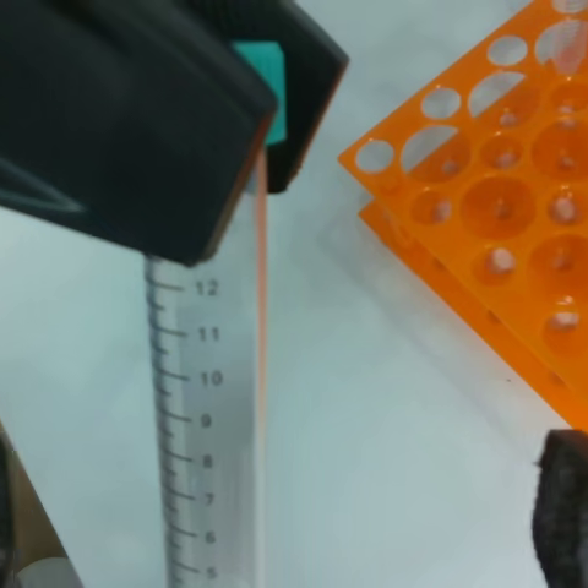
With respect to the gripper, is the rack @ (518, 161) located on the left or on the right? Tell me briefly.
For the rack @ (518, 161), it's right.
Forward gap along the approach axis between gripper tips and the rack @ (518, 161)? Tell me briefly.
Around 19.5 cm forward.
